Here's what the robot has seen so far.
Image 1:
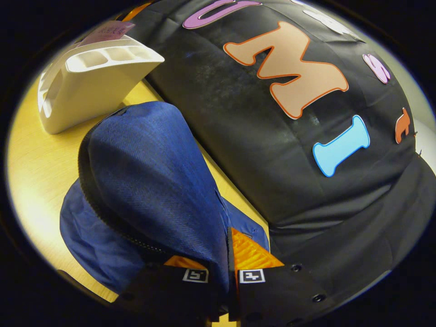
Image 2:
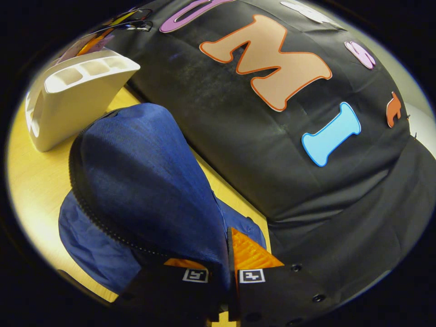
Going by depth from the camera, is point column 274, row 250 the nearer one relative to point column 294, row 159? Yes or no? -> No.
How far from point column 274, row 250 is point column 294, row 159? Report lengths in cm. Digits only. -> 64.3
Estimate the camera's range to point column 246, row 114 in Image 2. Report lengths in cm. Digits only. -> 44.2
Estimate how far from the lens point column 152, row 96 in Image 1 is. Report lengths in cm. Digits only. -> 47.3
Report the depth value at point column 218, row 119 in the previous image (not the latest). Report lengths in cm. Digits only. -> 47.4
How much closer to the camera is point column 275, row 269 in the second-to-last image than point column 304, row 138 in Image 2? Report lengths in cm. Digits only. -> 37.8
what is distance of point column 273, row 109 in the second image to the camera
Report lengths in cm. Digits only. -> 41.8
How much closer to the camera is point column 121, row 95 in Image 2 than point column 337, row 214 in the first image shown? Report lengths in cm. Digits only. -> 8.2
